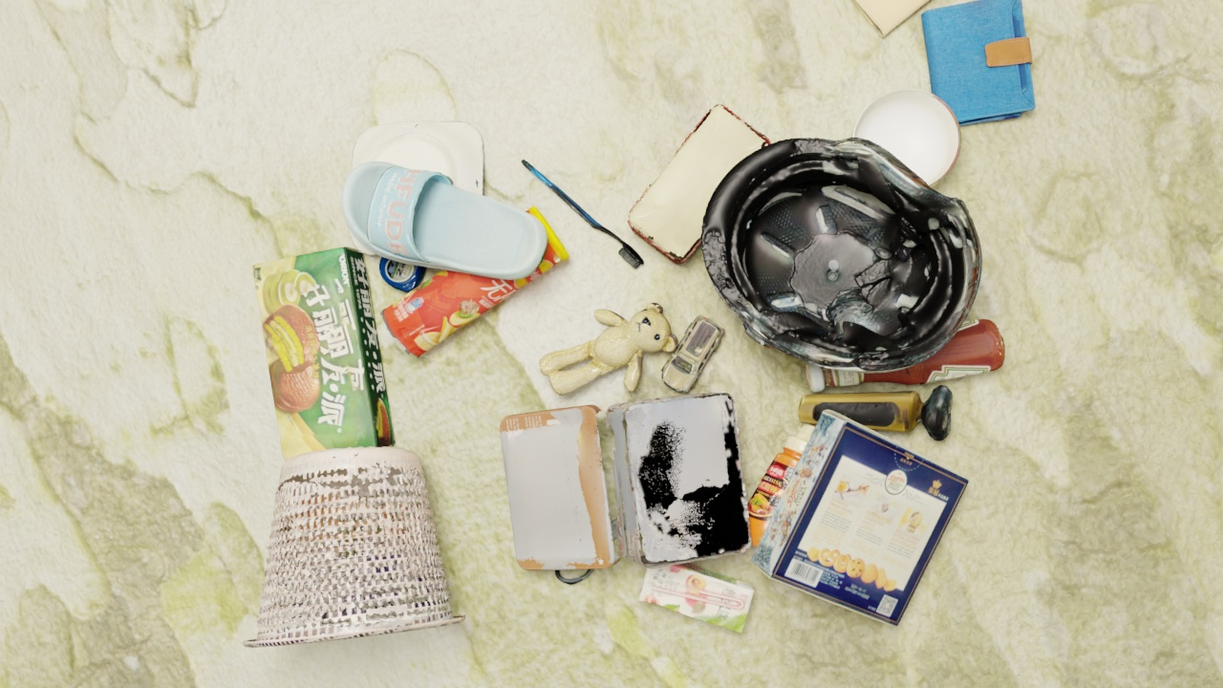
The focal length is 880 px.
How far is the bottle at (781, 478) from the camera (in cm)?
97.1
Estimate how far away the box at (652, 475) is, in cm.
95.7
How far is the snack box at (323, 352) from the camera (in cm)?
102.2
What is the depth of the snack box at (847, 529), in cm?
93.3
